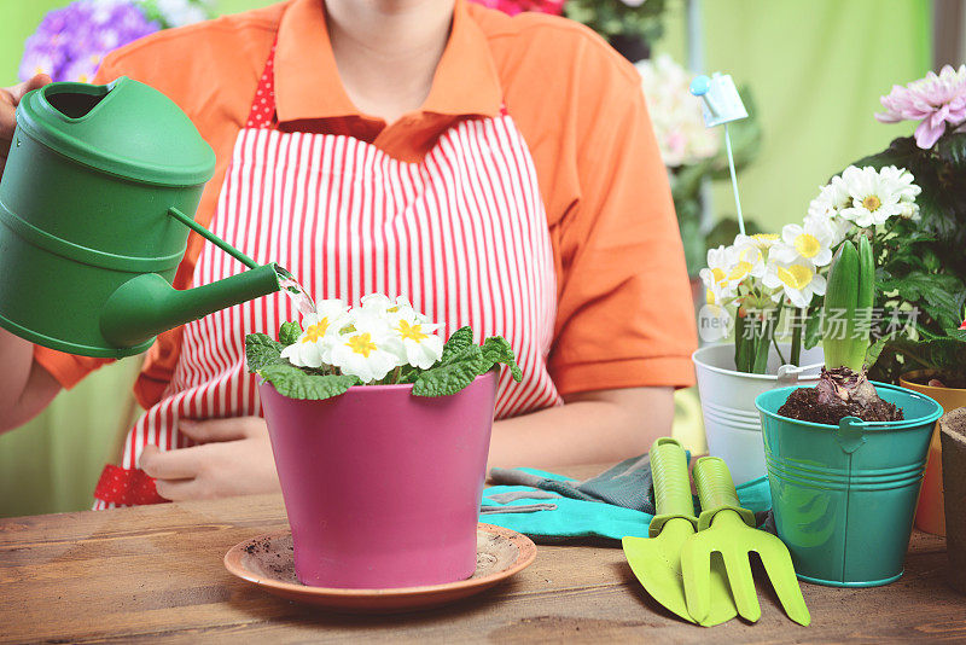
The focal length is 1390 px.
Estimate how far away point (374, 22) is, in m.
1.29
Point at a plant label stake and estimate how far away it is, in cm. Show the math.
Pixel: (722, 114)
Edges: (713, 74), (744, 233)
Apparent size = sqrt((744 - 713)**2 + (233 - 74)**2) = 162 px
True size ~ 12.0 cm
Distance from the camera = focal length * true size / apparent size = 1390 * 12.0 / 162 = 103.0 cm
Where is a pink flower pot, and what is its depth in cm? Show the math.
Pixel: (382, 483)
Edges: (283, 493), (486, 466)
Apparent size = sqrt((486 - 283)**2 + (493 - 466)**2) = 205 px
True size ~ 11.6 cm
Distance from the camera = focal length * true size / apparent size = 1390 * 11.6 / 205 = 78.7 cm
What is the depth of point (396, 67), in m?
1.33
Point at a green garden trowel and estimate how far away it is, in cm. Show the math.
Pixel: (670, 539)
Edges: (656, 442), (690, 621)
Apparent size = sqrt((690 - 656)**2 + (621 - 442)**2) = 182 px
True size ~ 11.2 cm
Distance from the camera = focal length * true size / apparent size = 1390 * 11.2 / 182 = 85.5 cm
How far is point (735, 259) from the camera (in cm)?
95.2
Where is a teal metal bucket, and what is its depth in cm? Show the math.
Pixel: (847, 487)
Edges: (834, 586), (873, 383)
Apparent size = sqrt((873 - 834)**2 + (586 - 383)**2) = 207 px
True size ~ 12.3 cm
Distance from the camera = focal length * true size / apparent size = 1390 * 12.3 / 207 = 82.6 cm
